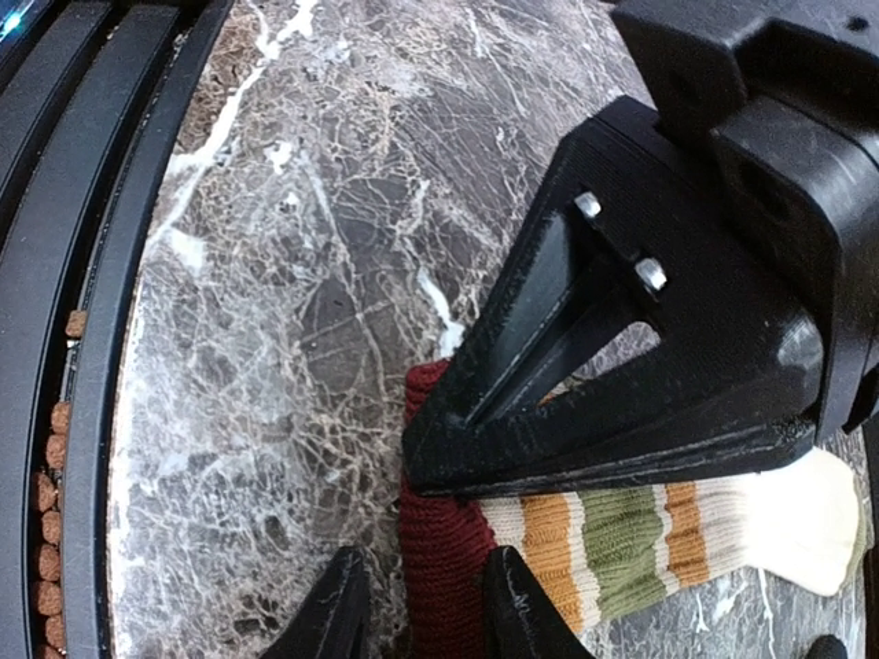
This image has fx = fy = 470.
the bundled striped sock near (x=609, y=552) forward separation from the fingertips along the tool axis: 14 mm
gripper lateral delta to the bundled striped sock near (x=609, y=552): right: 50 mm
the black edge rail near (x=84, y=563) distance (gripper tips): 76 mm
